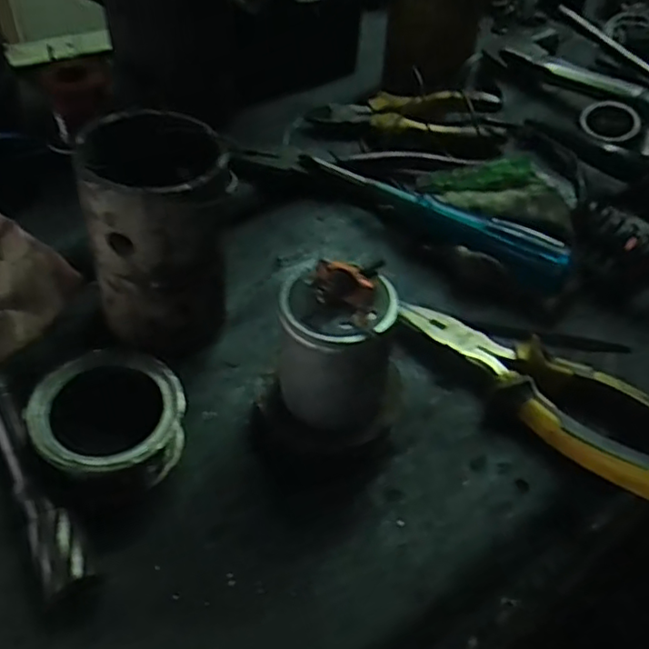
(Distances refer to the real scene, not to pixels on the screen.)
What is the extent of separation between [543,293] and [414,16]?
0.255 meters

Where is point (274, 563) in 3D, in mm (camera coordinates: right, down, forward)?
(-22, 104, 267)

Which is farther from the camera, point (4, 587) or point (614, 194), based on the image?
point (614, 194)

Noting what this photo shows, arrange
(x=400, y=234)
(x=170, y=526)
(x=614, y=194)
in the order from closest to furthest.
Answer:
(x=170, y=526) < (x=400, y=234) < (x=614, y=194)

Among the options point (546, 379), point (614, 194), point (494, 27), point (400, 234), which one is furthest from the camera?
point (494, 27)

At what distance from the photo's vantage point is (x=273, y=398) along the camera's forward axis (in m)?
0.295

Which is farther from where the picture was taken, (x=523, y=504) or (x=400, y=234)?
(x=400, y=234)

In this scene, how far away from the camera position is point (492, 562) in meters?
0.271

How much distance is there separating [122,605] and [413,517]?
0.419 ft

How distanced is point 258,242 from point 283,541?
20.9 cm

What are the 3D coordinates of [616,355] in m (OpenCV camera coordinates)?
(0.170, 0.018, 0.358)

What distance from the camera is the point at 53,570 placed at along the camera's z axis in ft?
0.763

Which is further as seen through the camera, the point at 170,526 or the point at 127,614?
the point at 170,526

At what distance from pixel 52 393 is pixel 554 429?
0.764 feet

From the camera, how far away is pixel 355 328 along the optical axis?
24.7 centimetres

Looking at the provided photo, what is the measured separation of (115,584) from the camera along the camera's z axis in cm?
24.8

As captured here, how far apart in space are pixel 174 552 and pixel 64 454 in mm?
62

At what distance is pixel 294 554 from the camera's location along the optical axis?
0.269 metres

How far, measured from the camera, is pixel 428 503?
0.284 m

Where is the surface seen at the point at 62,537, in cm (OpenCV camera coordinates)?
(-10.3, 8.3, 24.0)

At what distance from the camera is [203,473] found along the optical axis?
0.290 metres

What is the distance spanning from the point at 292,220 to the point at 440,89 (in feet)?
0.569

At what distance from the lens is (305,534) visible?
27.4 centimetres
